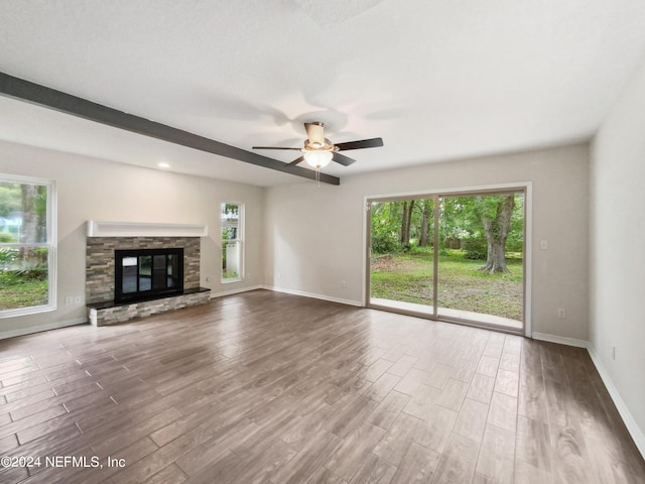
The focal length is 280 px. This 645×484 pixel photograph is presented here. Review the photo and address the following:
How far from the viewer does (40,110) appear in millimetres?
2736

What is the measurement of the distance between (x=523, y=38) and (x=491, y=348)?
3.35 metres

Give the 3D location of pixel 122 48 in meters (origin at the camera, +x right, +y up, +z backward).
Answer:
(-1.36, 1.31, -1.92)

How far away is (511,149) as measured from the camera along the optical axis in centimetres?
396

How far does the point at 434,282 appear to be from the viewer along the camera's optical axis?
4.82m

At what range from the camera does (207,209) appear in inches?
240

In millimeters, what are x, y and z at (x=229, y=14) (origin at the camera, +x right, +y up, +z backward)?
(-535, 1303, -1619)

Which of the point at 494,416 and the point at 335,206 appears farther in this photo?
the point at 335,206

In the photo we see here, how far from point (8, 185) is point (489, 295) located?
7.47m

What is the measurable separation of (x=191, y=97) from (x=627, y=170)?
3.75 m

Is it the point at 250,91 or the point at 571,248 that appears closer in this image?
the point at 250,91

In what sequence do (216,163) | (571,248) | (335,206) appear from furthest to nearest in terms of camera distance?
1. (335,206)
2. (216,163)
3. (571,248)

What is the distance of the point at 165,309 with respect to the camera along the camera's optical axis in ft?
16.6

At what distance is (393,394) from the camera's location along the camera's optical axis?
2.54 m

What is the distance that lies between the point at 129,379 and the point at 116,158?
3.54 metres

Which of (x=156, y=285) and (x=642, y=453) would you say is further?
(x=156, y=285)

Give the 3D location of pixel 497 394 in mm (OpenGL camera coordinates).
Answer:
(1593, -1391, -2572)

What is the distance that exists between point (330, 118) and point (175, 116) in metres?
1.65

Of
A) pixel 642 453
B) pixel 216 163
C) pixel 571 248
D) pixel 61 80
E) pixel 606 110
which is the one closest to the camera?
pixel 642 453

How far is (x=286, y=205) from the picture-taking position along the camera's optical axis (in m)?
6.82

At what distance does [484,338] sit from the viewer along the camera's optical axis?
396 centimetres

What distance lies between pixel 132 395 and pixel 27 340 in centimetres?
254

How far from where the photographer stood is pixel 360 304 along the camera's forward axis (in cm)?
563
